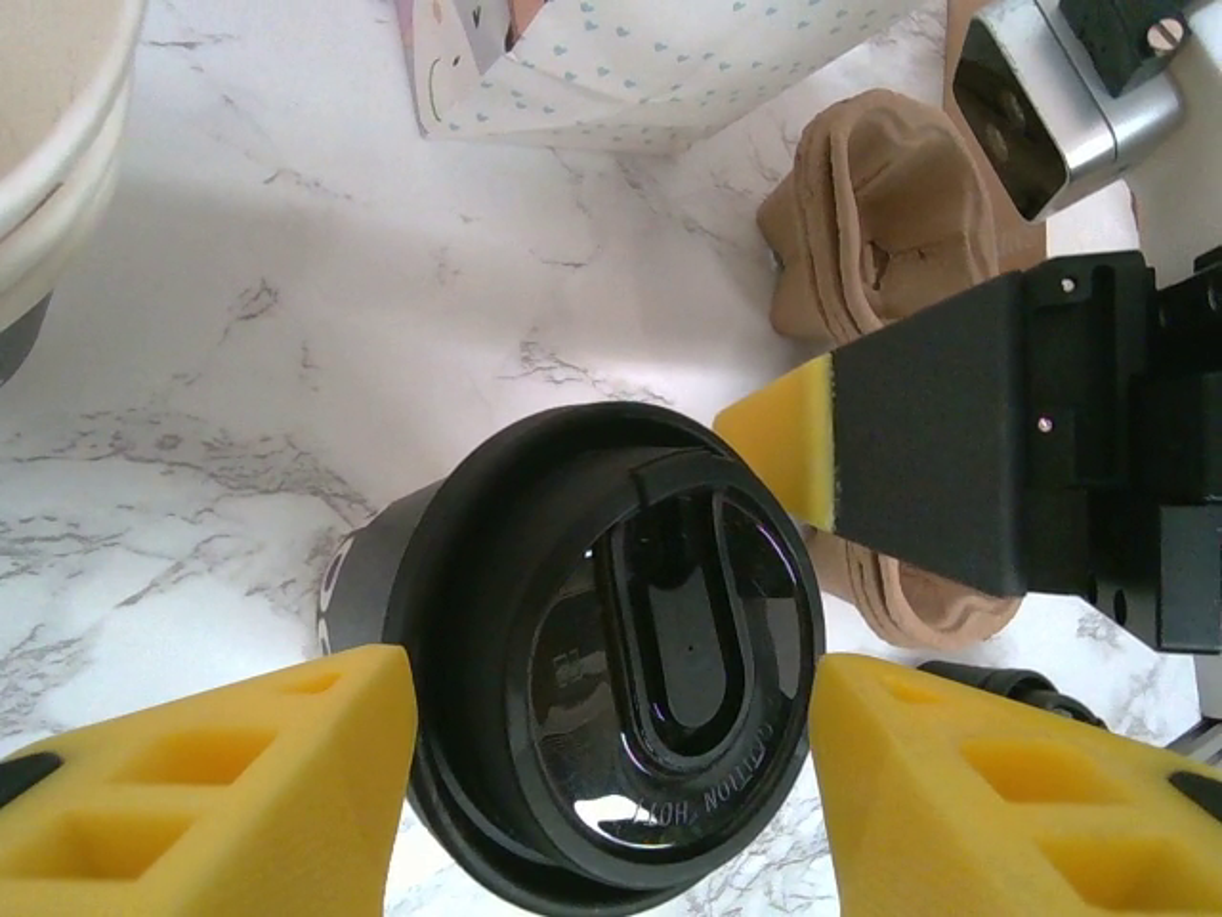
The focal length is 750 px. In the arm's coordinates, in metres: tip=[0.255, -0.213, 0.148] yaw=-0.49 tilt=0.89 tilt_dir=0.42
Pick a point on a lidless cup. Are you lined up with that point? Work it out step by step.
Lidless cup: pixel (48, 134)
Spot straight below the gripper: (553, 673)
Gap right in the image ≈ -0.064 m
Gap up in the image ≈ 0.051 m
Image right, in the arm's axes = (cos(yaw), sin(yaw)) = (cos(-0.49), sin(-0.49)) = (0.882, -0.471)
Image up, in the arm's axes = (-sin(yaw), cos(yaw)) = (0.471, 0.882)
Move = gap right × image right + gap up × image up = -0.064 × (0.882, -0.471) + 0.051 × (0.471, 0.882) = (-0.032, 0.075) m
New position = tip + move = (0.255, -0.213) + (-0.032, 0.075) = (0.223, -0.138) m
Distance to move = √((-0.032)² + 0.075²) = 0.082 m
Lined up (within 0.02 m)? 0.082 ≥ 0.02, so no
